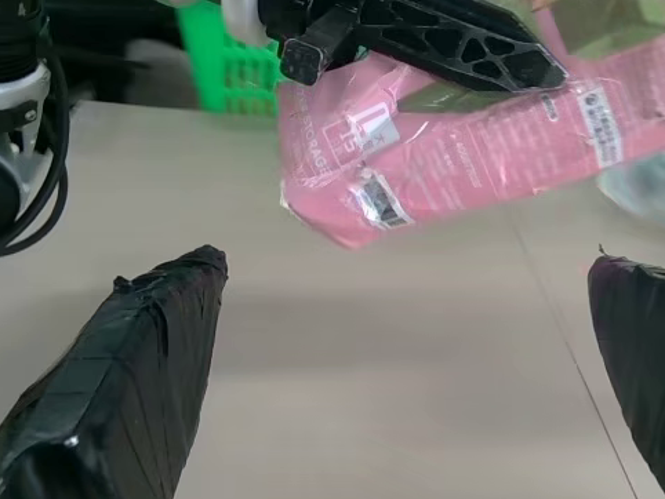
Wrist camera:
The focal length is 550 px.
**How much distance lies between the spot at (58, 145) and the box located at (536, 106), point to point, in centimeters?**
23.7 centimeters or so.

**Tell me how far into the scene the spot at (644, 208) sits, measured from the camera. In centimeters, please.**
Its depth is about 49.9 centimeters.

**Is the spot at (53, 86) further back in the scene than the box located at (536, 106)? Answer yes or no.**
yes

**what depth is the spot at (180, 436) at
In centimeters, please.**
8.1 centimeters, roughly.

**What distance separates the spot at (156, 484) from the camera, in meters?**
Somewhere near 0.073 meters.

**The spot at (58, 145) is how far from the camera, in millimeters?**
Roughly 285 millimeters.

